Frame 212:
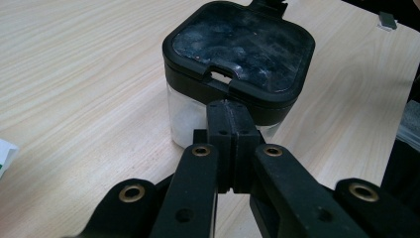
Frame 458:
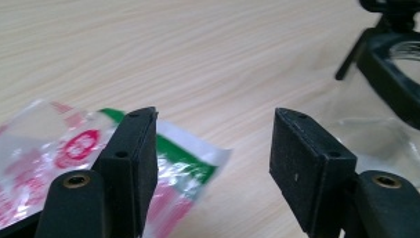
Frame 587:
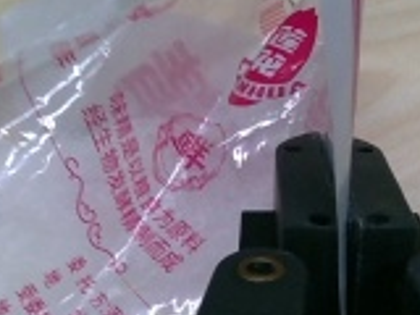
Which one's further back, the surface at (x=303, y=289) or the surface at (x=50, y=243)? The more distant is the surface at (x=50, y=243).
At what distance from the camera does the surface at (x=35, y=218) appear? 15.5 centimetres or so.
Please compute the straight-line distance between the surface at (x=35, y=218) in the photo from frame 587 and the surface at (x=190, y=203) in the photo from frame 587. I get 4.1 centimetres.
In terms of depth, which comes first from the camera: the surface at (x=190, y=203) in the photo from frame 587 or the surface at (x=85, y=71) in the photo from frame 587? Should be the surface at (x=190, y=203) in the photo from frame 587.
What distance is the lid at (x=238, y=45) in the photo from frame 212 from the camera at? About 11.6 centimetres from the camera.
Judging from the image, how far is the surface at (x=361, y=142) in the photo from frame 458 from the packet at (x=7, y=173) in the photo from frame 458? About 24.6 centimetres apart.
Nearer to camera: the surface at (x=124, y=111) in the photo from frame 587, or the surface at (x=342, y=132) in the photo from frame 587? The surface at (x=342, y=132) in the photo from frame 587 is closer to the camera.
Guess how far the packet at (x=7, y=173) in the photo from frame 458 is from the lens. Roughly 14.9 centimetres.
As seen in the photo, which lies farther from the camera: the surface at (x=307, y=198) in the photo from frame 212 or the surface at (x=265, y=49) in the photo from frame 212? The surface at (x=265, y=49) in the photo from frame 212 is farther.
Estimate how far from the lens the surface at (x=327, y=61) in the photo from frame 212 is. It's about 26.4 centimetres away.
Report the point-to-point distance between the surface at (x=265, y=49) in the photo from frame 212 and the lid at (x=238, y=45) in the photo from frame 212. About 1.5 centimetres, straight-line.
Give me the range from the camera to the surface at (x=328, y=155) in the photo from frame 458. It's about 7.9 centimetres away.
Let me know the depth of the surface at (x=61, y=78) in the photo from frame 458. 26.6 centimetres or so.
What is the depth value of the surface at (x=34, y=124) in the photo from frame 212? 17.4 centimetres or so.
